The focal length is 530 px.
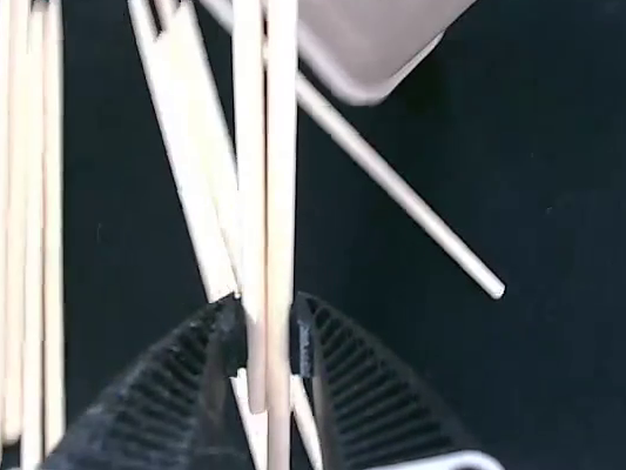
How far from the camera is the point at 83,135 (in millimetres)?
200

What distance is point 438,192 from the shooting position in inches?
9.52

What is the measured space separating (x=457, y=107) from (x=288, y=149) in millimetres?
155

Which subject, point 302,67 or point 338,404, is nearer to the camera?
point 338,404

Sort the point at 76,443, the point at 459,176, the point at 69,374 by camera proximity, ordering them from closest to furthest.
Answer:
the point at 76,443 < the point at 69,374 < the point at 459,176

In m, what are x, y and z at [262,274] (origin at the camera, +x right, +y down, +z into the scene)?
(-0.012, 0.010, 0.131)

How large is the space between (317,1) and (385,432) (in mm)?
164

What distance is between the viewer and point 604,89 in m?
0.286

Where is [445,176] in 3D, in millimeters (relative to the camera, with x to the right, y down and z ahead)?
(60, -27, 244)

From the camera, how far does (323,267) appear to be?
220 mm

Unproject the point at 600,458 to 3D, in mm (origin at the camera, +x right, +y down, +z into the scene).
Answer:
(130, 101, 243)

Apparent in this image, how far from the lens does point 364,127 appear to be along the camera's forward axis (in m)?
0.236

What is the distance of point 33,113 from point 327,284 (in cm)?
12.9

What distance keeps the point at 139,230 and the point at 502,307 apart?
16.0 cm

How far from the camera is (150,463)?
80 millimetres

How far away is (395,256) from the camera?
230 mm

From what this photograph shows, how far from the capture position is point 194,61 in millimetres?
217

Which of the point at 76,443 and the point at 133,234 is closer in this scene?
the point at 76,443

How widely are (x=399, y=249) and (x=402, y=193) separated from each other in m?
0.025

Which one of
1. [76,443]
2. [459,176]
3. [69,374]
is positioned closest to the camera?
[76,443]

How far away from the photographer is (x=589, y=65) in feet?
0.936

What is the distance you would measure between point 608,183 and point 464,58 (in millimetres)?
98

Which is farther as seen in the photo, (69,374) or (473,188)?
(473,188)
